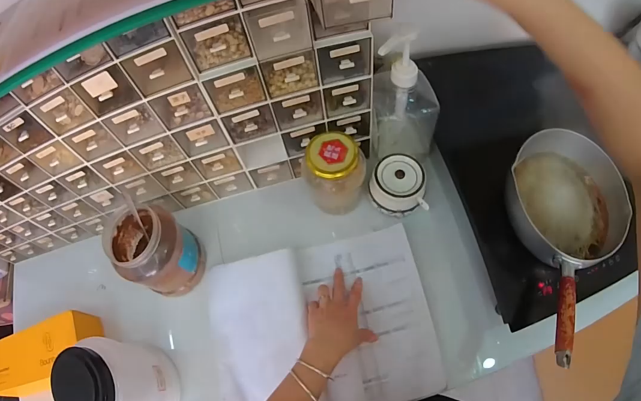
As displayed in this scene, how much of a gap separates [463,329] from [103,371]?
559mm

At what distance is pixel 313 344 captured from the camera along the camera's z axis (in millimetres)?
472

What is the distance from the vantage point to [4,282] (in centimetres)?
65.5

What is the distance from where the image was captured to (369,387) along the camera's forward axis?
1.760 feet

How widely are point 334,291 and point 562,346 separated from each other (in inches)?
14.17

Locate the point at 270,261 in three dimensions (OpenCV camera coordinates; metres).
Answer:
(-0.085, 0.104, 0.619)

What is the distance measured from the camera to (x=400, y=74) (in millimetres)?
525

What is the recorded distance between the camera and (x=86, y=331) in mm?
543

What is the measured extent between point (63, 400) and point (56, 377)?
38 millimetres

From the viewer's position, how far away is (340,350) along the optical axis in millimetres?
474

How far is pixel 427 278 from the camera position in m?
0.60

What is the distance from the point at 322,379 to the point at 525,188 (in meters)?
0.43

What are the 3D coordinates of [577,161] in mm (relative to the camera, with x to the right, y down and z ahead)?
(474, -76, 557)

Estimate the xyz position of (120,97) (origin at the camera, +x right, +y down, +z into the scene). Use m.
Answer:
(-0.262, -0.139, 0.423)

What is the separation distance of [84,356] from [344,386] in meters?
0.40

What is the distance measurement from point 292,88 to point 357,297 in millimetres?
338

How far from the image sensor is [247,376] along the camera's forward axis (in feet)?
1.79

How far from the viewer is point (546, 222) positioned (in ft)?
1.65
